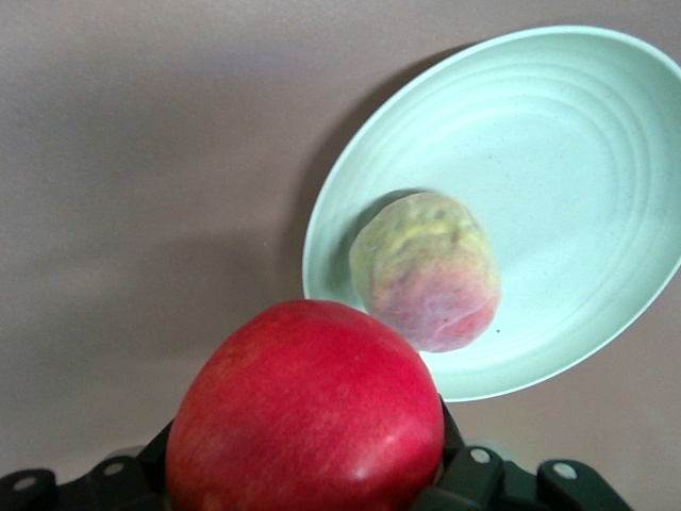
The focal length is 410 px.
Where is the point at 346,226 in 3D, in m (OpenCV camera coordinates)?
(0.002, -0.016, 0.214)

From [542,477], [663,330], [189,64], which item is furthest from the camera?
[663,330]

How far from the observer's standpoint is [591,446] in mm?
389

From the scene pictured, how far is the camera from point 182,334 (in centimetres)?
24.8

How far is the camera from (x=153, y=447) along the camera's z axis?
4.62 inches

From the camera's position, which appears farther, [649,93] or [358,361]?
[649,93]

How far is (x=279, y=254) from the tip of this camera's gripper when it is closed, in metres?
0.093

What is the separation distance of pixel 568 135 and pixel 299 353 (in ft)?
0.620

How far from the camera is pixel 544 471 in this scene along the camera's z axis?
0.100 m

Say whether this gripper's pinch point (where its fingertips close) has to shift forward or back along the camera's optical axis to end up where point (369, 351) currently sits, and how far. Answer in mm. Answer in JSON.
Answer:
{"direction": "back", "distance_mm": 52}

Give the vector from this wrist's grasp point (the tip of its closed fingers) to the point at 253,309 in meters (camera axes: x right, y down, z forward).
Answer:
(-0.043, -0.029, 0.082)

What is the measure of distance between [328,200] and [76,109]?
0.117 metres

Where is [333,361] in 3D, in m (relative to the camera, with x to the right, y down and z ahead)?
(-0.002, 0.027, 0.107)

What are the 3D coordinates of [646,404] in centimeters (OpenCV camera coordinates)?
(27.1, 13.1, 36.5)

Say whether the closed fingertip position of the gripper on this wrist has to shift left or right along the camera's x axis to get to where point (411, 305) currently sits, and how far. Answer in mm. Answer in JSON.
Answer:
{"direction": "right", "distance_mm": 40}

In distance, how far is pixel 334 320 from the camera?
11.9 cm

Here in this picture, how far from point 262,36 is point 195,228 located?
0.322 ft

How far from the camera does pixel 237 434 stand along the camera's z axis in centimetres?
9.6

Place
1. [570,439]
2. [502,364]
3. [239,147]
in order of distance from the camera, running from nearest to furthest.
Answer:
[239,147], [502,364], [570,439]

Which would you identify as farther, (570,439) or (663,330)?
(570,439)

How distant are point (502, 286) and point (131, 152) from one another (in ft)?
0.727

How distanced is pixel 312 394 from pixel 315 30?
0.497ft

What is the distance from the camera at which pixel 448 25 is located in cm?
18.3

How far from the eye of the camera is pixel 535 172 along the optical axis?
22.3 centimetres

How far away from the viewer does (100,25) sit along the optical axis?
6.44 inches

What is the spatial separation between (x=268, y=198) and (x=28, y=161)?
0.357 feet
